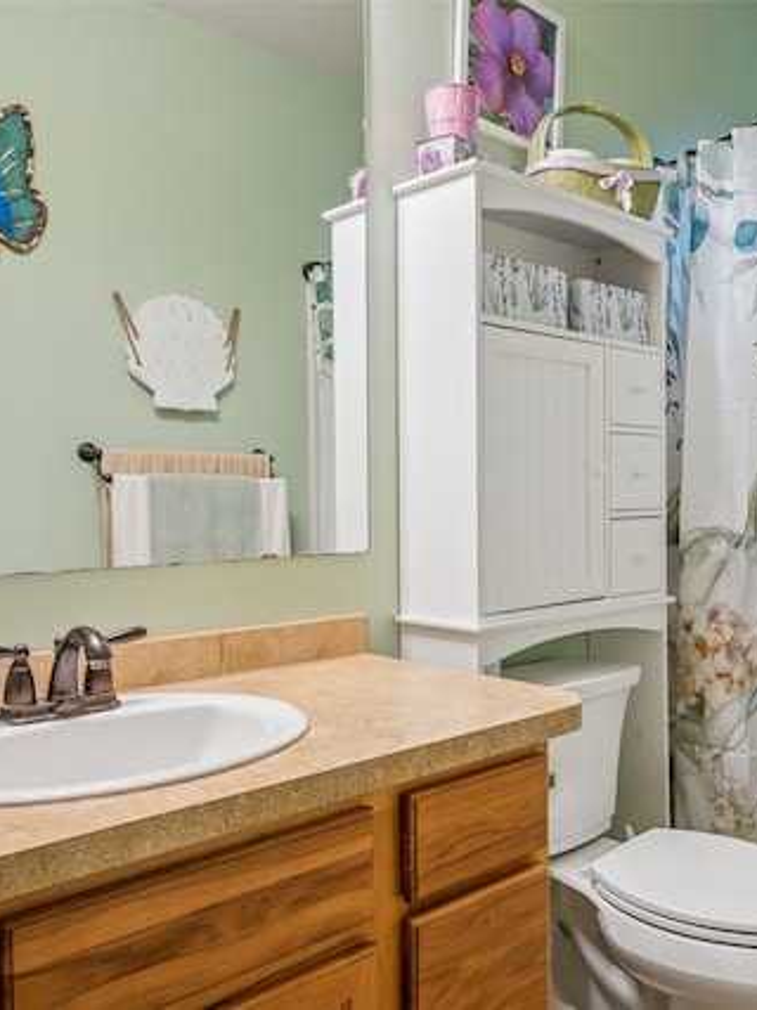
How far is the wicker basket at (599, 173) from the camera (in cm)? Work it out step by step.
Opposite edges: (531, 136), (661, 182)
Actual span ≈ 28.2 cm
Span in the image = sqrt((661 - 531)^2 + (182 - 136)^2) = 138 px
Focal length ≈ 900 px
Depth = focal length * actual span / span in the image = 900 * 28.2 / 138 = 183.9 cm
